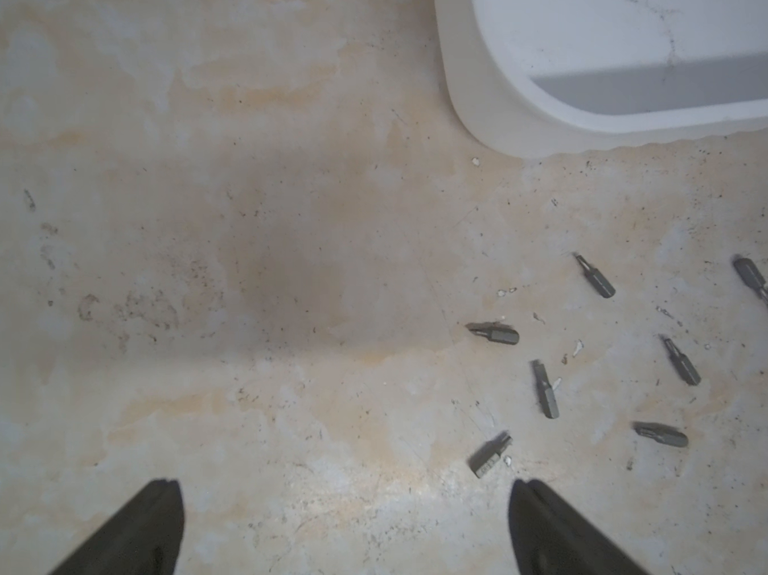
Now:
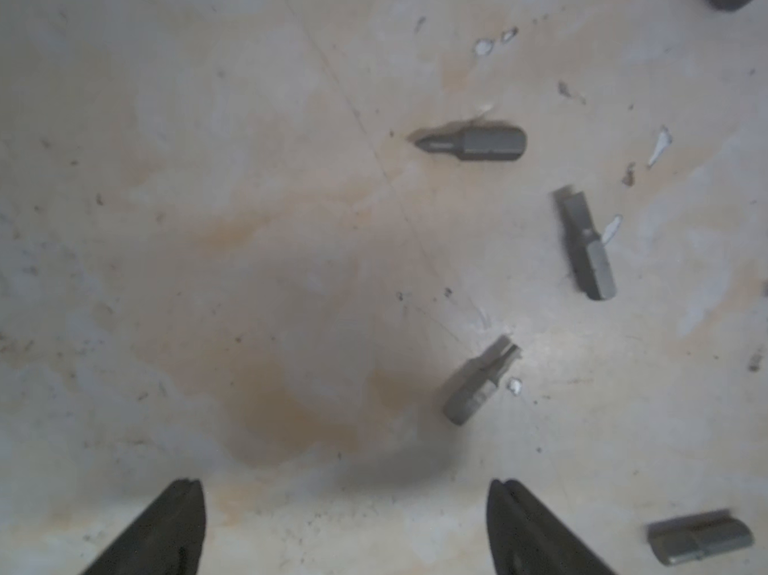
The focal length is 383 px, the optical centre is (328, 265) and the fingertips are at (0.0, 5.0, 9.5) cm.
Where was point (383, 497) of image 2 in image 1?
[431, 521]
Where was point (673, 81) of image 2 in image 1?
[583, 321]
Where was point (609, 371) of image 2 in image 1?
[556, 459]
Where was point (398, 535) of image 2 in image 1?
[436, 548]
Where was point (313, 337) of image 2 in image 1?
[407, 417]
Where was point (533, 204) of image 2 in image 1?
[520, 366]
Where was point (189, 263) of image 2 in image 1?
[350, 368]
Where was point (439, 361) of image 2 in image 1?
[470, 440]
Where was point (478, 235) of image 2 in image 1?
[494, 377]
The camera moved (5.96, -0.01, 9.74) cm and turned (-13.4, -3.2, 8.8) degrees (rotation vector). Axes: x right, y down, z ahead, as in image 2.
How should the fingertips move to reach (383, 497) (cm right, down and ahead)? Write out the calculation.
Match in image 1: (431, 521)
Lens distortion: small, but non-square pixels can throw off triangulation
Estimated depth ≈ 10.8 cm
Right of the camera ≈ 1.5 cm
Down from the camera ≈ 6.1 cm
From the fingertips = (right, down, depth) - fingertips = (1.5, 6.1, 10.8) - (0.0, 5.0, 9.5) = (1.5, 1.1, 1.3) cm
Would closing now pinch that exact spot? maybe
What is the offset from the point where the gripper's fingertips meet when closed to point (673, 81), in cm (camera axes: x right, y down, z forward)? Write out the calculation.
Match in image 1: (583, 321)
Lens distortion: small, but non-square pixels can throw off triangulation
Estimated depth ≈ 8.6 cm
Right of the camera ≈ 7.7 cm
Down from the camera ≈ -3.9 cm
From the fingertips = (right, down, depth) - fingertips = (7.7, -3.9, 8.6) - (0.0, 5.0, 9.5) = (7.7, -8.9, -0.9) cm
Would closing now pinch that exact spot? no
